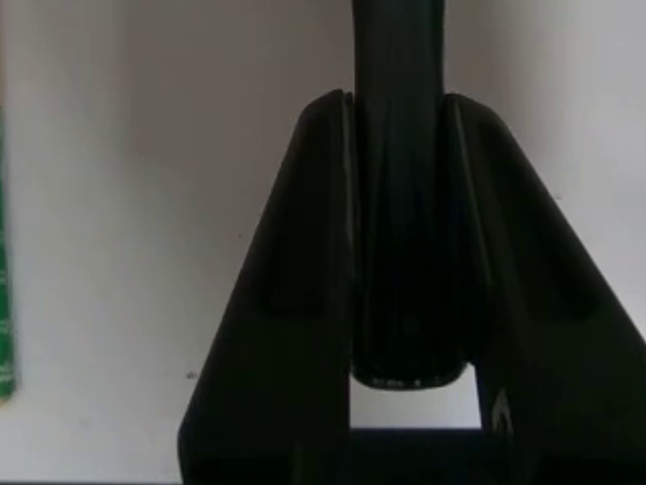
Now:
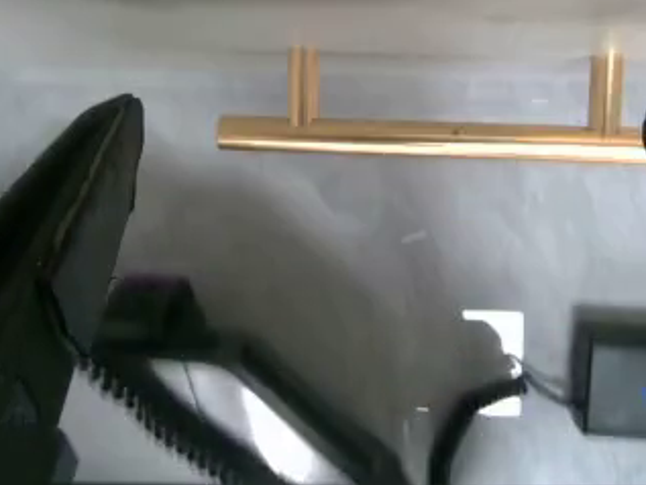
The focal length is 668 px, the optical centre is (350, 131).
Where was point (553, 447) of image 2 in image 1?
out of view
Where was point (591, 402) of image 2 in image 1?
out of view
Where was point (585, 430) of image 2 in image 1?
out of view
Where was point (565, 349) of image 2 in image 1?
out of view
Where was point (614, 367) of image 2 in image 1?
out of view
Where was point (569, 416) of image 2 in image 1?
out of view
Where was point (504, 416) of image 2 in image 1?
out of view
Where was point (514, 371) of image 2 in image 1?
out of view
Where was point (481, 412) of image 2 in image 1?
out of view
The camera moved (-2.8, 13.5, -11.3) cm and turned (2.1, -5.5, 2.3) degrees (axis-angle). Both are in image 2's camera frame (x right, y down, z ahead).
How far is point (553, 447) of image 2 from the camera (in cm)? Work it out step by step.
Same point in image 1: out of view, so can't triangulate
Depth ~ 64.8 cm
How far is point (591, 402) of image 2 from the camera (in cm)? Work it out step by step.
Same point in image 1: out of view, so can't triangulate
Depth ~ 61.4 cm
